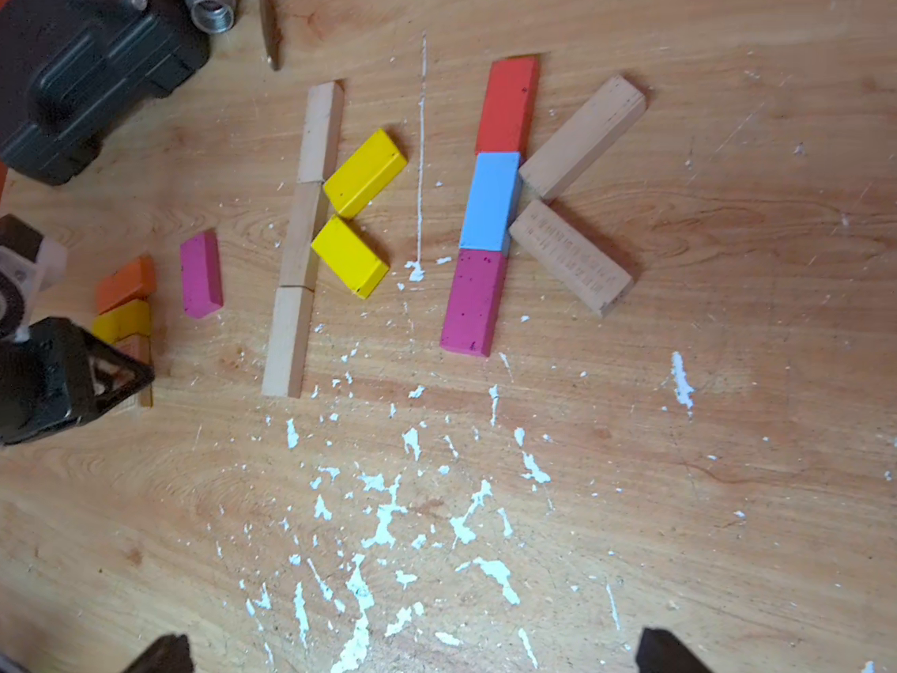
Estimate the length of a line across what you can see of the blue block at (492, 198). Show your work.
Actual size ≈ 6.1 cm
Edges: (483, 251), (501, 153)
Apparent size = √((501 - 483)² + (251 - 153)²) = 100 px
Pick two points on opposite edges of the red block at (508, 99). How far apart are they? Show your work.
Actual size ≈ 6.1 cm
Edges: (499, 152), (517, 57)
Apparent size = √((517 - 499)² + (152 - 57)²) = 97 px
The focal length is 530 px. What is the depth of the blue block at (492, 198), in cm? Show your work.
Depth = focal length × actual size / apparent size = 530 × 6.1 / 100 = 32.3 cm
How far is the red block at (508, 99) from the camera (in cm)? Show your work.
Depth = focal length × actual size / apparent size = 530 × 6.1 / 97 = 33.3 cm
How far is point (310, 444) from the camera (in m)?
0.38
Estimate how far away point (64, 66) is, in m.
0.49
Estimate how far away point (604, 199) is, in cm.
31.9
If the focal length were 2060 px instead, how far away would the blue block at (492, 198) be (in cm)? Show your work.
Depth = focal length × actual size / apparent size = 2060 × 6.1 / 100 = 125.7 cm
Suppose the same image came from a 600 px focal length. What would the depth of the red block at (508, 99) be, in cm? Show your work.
Depth = focal length × actual size / apparent size = 600 × 6.1 / 97 = 37.7 cm
